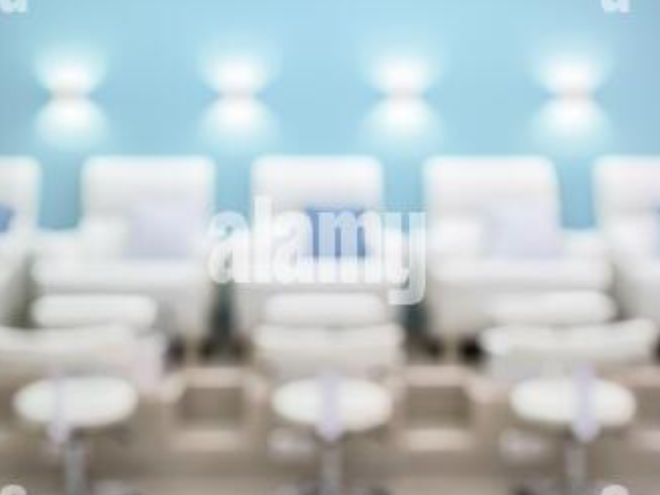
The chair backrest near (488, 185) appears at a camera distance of 512.5 cm.
